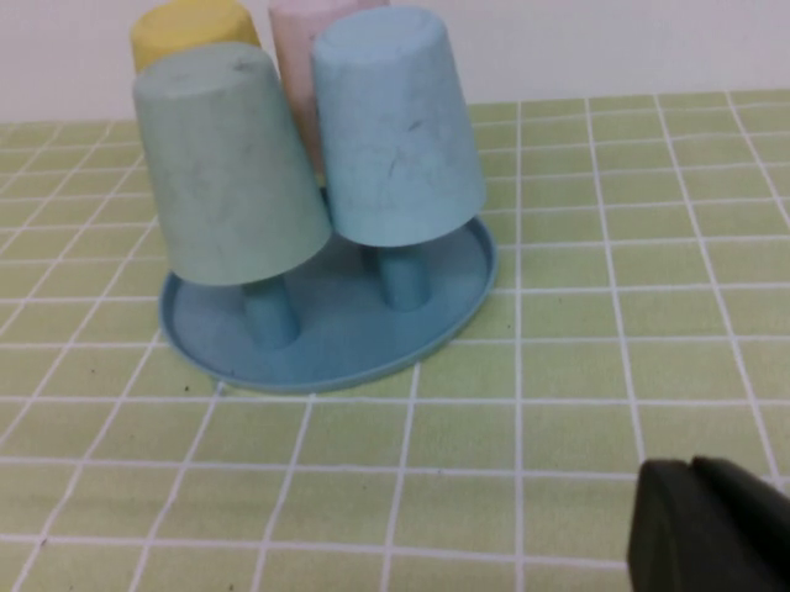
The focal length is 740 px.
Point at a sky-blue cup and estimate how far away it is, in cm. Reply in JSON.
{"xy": [393, 130], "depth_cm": 30.8}
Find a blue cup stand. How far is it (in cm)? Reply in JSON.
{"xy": [347, 352], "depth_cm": 38.5}
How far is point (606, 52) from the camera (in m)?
0.547
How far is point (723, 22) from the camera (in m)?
0.516
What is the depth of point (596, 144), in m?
0.515
